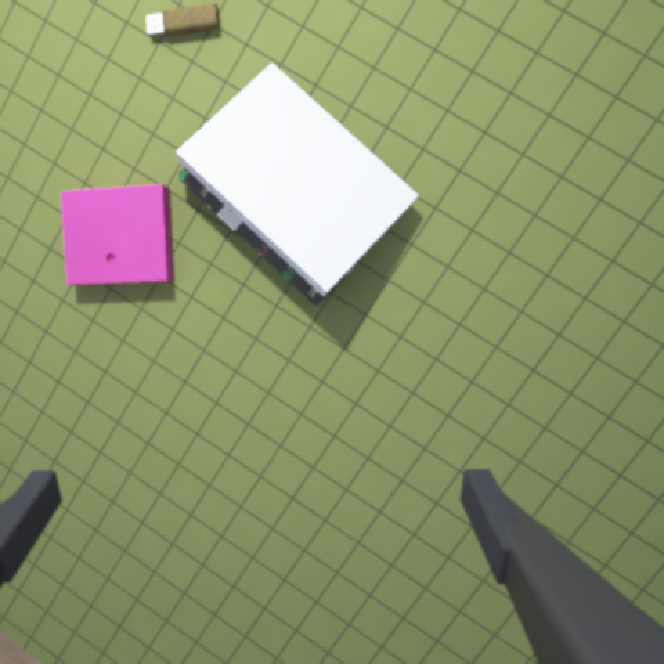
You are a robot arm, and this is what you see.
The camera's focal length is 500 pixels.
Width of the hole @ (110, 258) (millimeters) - 8 mm
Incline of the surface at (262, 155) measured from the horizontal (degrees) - 18°
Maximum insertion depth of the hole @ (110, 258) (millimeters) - 4 mm
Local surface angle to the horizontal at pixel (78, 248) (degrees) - 0°
